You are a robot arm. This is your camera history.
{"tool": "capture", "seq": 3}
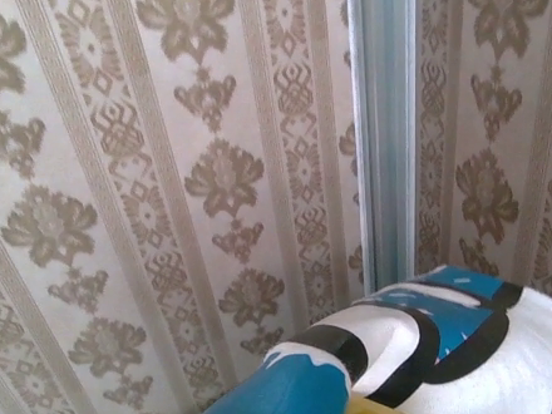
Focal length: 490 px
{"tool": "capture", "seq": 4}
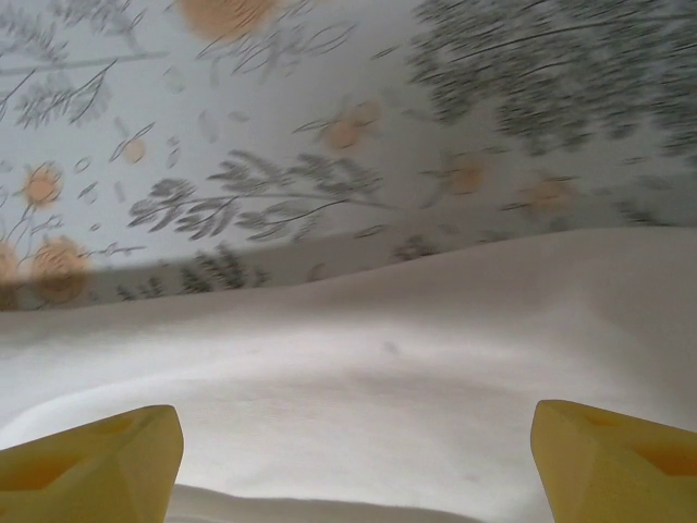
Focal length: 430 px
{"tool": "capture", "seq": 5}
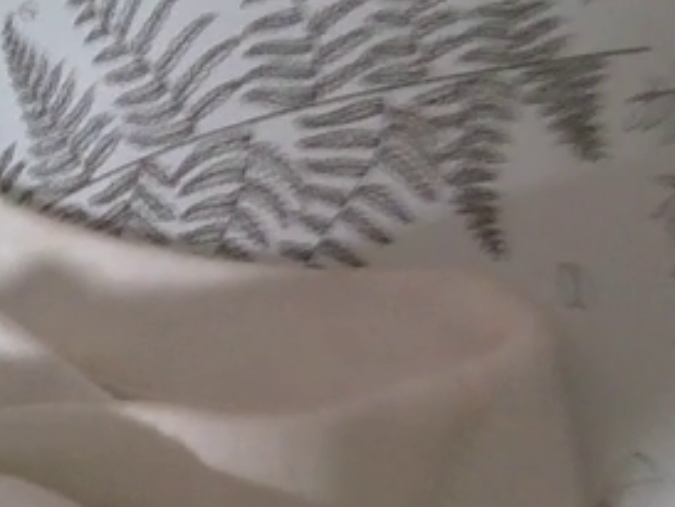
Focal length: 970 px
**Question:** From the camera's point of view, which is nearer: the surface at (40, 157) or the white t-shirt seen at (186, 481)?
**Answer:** the white t-shirt seen at (186, 481)

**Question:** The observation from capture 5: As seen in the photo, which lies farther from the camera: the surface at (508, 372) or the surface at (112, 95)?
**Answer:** the surface at (112, 95)

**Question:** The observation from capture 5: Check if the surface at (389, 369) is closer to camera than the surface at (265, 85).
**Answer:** yep

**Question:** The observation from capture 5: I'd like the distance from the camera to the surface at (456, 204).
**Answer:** 14.7 centimetres

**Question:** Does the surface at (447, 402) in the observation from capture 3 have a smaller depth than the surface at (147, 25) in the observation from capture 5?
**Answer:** yep

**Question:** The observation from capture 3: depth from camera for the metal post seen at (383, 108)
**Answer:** 41.3 centimetres

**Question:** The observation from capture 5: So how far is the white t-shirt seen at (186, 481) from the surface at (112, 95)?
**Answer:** 8.5 centimetres

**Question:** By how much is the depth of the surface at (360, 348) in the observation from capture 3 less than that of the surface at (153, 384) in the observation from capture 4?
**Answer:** 7.5 centimetres

